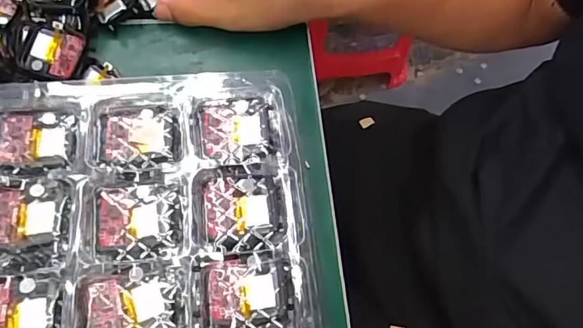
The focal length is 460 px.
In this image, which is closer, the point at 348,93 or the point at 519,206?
the point at 519,206

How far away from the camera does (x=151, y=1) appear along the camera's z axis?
35.8 centimetres

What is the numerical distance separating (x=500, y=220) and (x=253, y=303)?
0.24 meters

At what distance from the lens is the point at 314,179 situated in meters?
0.32

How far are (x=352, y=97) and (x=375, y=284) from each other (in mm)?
872

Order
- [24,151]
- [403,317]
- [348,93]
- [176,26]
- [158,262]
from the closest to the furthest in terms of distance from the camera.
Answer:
[158,262], [24,151], [176,26], [403,317], [348,93]

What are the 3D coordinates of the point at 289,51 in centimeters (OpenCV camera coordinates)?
(-0.1, -8.7, 35.3)

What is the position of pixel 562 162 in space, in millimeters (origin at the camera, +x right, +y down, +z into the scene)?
(210, -1, 355)

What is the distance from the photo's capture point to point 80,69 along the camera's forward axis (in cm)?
32.1

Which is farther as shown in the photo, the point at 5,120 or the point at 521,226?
the point at 521,226

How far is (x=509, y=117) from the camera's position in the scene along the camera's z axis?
0.41 metres

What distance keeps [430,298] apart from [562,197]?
0.484 feet

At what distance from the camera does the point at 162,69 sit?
1.119 ft

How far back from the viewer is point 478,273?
0.39 meters

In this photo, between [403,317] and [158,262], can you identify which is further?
[403,317]

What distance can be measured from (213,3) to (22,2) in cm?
13.9

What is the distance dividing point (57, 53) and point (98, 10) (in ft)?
0.19

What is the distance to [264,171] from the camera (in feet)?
0.83

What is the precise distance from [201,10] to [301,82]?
92 mm

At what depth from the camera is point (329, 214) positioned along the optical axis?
0.31 metres

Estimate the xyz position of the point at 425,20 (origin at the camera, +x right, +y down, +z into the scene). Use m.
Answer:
(0.114, -0.121, 0.387)

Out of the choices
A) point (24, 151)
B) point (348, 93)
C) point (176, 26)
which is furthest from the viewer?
point (348, 93)

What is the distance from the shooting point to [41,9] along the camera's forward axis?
0.32 m
